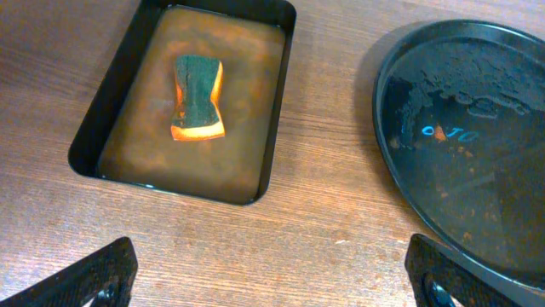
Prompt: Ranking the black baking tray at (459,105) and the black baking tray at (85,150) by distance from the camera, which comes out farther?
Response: black baking tray at (459,105)

